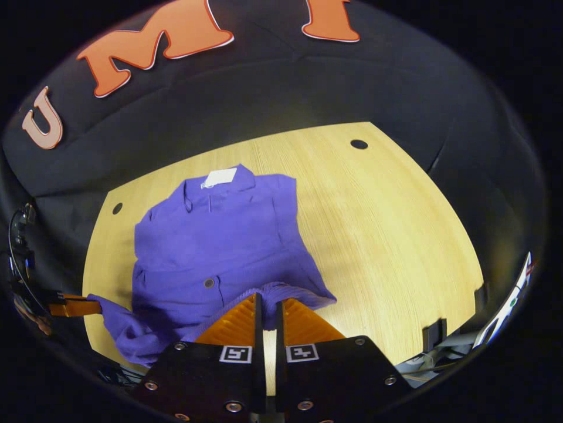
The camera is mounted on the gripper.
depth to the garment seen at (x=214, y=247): 34.5 cm
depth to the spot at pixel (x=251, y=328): 8.9 cm
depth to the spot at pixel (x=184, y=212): 40.4 cm
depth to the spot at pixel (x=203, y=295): 26.9 cm
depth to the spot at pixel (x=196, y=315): 24.4 cm
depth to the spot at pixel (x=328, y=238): 33.8 cm
